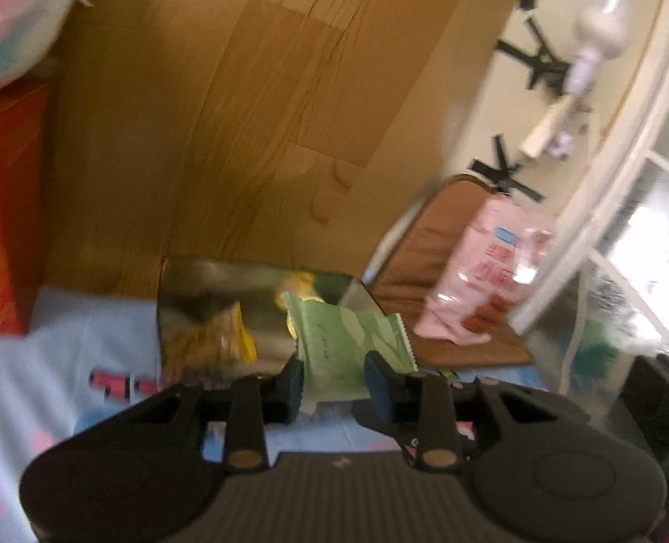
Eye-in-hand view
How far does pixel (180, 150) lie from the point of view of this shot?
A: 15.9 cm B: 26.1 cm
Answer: B
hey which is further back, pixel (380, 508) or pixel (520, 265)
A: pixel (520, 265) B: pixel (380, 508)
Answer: A
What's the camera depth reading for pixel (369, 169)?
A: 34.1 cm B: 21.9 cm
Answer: A
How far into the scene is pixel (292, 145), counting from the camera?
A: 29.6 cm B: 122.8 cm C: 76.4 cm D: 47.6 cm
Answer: A
